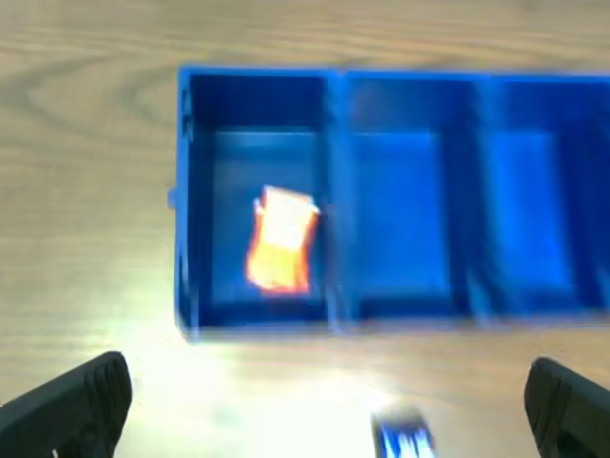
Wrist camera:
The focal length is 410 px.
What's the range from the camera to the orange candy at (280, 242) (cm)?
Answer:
28.8
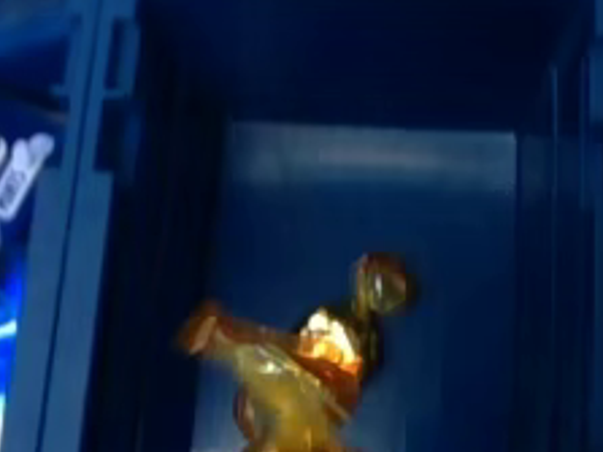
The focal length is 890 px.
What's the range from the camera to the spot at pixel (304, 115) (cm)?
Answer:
23.7
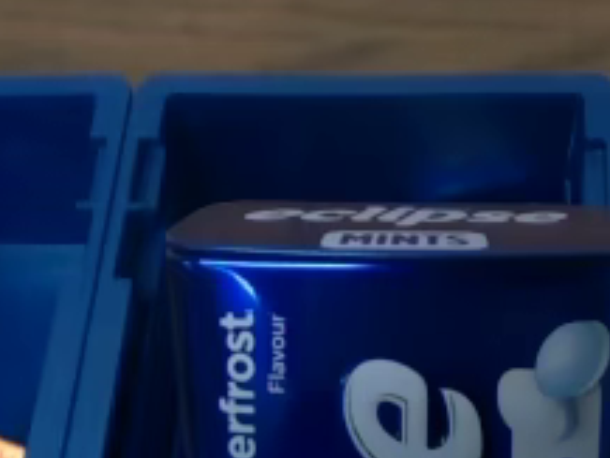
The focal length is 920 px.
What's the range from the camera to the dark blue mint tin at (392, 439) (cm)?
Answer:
6.9
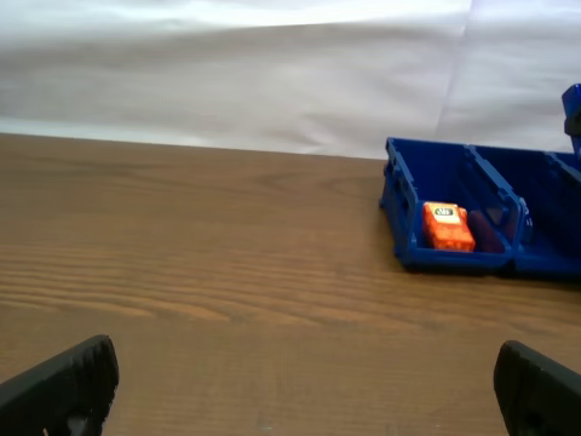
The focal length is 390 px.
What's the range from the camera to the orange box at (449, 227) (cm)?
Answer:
37.7
